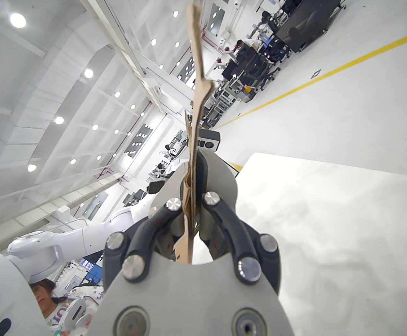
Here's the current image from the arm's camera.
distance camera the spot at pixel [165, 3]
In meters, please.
3.65
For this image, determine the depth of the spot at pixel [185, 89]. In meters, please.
4.64
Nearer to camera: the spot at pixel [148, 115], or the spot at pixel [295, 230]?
spot at pixel [295, 230]
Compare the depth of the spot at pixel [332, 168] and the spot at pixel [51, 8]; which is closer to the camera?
spot at pixel [332, 168]
